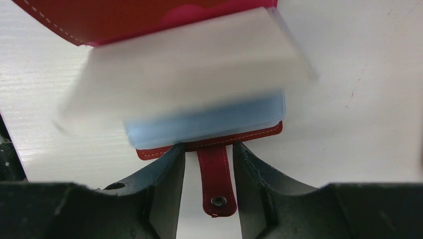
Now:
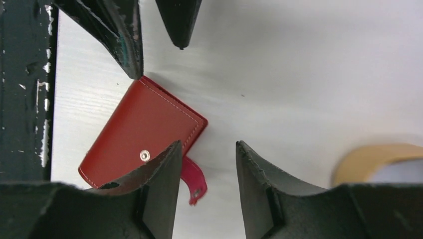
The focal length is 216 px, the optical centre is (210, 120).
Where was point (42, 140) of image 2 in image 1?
out of view
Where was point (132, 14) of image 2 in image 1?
moved
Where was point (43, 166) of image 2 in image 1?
out of view
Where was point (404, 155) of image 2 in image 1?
out of view
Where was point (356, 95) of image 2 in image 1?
out of view
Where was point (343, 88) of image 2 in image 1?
out of view
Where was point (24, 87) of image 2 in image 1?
out of view
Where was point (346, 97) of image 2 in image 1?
out of view
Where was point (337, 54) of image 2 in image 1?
out of view
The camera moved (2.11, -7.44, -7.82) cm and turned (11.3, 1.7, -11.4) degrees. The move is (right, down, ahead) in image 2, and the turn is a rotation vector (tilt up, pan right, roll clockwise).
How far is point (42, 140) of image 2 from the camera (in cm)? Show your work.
Same point in image 1: out of view, so can't triangulate
Depth ≈ 20.3 cm
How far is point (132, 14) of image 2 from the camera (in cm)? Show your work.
Same point in image 1: it moved, so can't triangulate
Depth ≈ 10.0 cm
